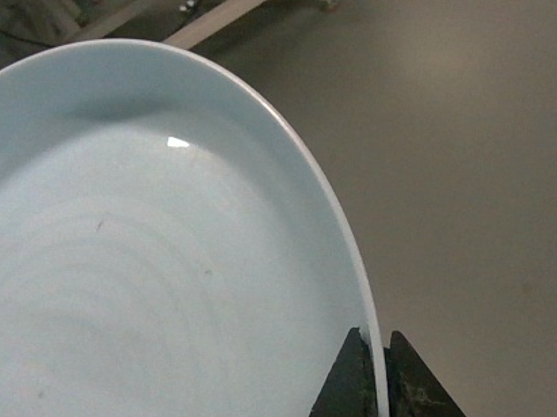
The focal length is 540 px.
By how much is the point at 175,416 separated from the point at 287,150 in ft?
0.210

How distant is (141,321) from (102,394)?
0.064ft

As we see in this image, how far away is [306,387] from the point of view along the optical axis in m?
0.107

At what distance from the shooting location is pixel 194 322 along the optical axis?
0.127 meters

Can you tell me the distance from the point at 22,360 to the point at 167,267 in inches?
1.93

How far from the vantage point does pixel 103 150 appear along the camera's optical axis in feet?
0.514

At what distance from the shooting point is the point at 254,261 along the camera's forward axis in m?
0.124

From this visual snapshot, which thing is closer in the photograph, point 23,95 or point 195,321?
point 195,321

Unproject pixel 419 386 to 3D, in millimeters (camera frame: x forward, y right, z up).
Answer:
(78, 21, -27)

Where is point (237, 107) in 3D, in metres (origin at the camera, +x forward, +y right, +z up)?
(0.124, -0.009, 0.023)

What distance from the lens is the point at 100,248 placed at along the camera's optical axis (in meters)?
0.147

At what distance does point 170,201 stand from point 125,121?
30mm

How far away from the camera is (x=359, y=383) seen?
79mm

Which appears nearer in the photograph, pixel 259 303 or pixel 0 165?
pixel 259 303

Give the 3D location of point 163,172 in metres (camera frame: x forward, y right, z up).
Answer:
(0.145, -0.030, 0.009)

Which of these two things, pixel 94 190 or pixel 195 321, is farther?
pixel 94 190

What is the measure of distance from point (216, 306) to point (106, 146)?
0.060 metres

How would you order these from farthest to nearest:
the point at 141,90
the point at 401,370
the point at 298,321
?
1. the point at 141,90
2. the point at 298,321
3. the point at 401,370

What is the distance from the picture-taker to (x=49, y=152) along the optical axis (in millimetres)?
165

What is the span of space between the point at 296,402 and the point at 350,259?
0.034 meters

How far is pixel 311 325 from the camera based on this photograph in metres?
0.110

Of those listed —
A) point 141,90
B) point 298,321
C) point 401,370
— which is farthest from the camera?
point 141,90

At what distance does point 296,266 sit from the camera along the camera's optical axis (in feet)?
0.383
